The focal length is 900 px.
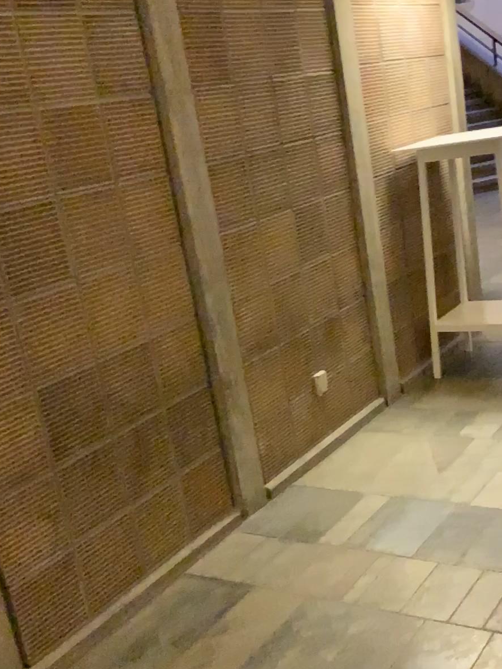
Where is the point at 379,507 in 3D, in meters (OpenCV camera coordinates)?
(0.48, 0.64, 3.31)

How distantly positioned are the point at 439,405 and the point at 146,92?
2.06 meters

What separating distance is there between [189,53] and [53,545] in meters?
1.72

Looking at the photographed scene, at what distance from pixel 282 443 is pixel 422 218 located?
1672mm

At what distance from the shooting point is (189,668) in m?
2.53

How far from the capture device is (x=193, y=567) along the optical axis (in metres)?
3.11

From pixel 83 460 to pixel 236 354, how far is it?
0.82m

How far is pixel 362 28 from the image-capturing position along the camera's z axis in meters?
4.16

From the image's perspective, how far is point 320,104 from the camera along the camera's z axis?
3.93 metres

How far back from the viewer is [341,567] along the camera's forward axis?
293 centimetres

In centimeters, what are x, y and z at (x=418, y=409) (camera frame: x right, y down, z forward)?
(78, 35, 420)

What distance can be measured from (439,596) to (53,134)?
5.81 ft

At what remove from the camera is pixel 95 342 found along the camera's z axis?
2822 millimetres

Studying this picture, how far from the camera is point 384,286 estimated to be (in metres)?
4.33

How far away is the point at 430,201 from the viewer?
16.0ft

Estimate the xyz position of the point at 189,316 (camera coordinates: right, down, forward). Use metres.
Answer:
(-0.22, -0.06, 3.21)

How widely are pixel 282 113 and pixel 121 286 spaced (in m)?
1.20

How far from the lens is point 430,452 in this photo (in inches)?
145
